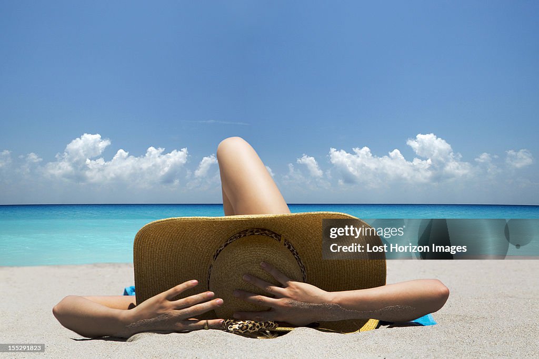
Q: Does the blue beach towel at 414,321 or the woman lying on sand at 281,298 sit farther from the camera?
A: the blue beach towel
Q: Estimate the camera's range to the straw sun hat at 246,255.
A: ~91.8 cm
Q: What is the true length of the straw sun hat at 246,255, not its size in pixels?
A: ~46.6 cm
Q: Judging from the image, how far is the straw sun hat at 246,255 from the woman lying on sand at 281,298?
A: ~9.8 cm
